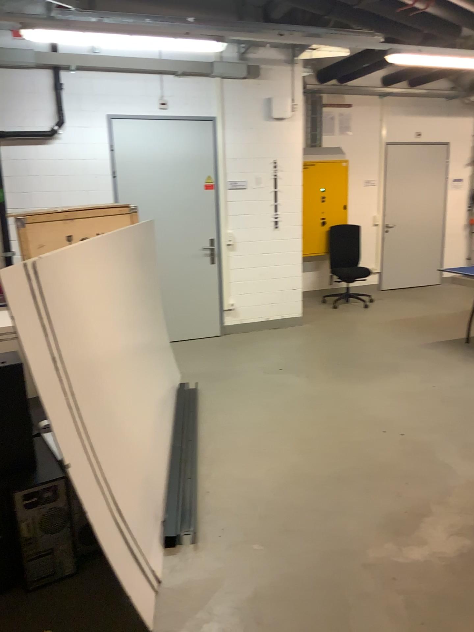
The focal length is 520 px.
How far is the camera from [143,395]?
309 cm

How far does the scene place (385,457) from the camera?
3.08m

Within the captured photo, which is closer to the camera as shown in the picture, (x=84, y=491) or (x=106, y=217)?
(x=84, y=491)

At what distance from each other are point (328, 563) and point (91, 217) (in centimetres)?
270

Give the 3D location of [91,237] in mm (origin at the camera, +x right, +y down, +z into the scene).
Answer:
(-752, -375, 2723)

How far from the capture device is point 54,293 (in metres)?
1.97

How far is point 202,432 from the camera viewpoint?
11.5ft

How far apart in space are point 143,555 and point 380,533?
1072mm

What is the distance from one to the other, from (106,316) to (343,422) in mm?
1812

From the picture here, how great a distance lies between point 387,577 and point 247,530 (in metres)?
0.65

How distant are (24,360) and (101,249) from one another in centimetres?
113

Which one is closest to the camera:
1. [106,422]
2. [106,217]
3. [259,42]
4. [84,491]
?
[84,491]

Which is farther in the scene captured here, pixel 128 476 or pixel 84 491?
pixel 128 476

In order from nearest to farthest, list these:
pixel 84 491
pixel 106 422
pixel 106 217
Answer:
pixel 84 491 < pixel 106 422 < pixel 106 217

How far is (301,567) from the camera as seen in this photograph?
219cm

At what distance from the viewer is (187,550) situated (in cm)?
234

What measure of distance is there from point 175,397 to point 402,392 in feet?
5.77

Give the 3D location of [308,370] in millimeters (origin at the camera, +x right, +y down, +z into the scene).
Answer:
(645, 544, 4648)

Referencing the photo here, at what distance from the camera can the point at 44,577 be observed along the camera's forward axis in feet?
7.04

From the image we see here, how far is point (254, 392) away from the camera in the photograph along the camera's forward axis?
4.18 metres

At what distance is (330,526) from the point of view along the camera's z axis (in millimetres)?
2463

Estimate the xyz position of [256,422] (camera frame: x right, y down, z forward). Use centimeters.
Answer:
(14, 78, 363)

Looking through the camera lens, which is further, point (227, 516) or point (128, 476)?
point (227, 516)
